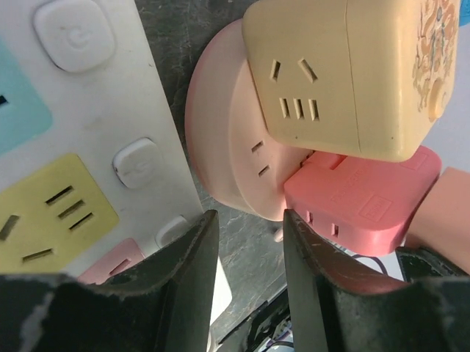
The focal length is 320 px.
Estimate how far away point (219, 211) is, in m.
0.21
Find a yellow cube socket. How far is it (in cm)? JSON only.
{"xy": [26, 232], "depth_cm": 8.4}
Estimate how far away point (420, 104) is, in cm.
10.2
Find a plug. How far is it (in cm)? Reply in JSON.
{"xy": [355, 196], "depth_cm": 13.6}
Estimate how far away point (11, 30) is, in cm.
6.3
